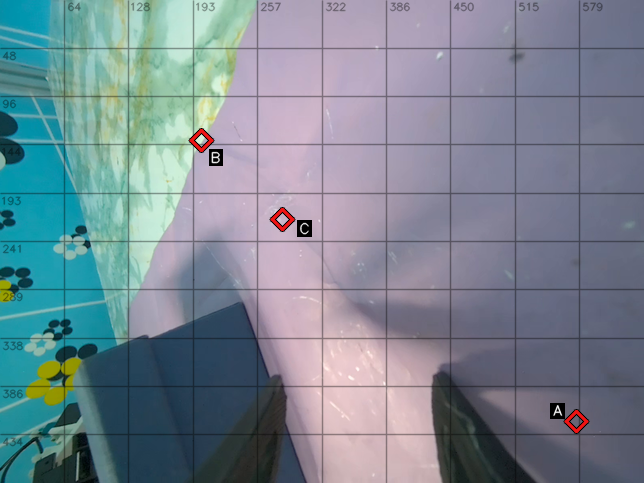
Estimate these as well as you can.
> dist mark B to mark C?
~8.9 cm
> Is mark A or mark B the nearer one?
Mark A
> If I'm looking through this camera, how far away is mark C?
~13.8 cm
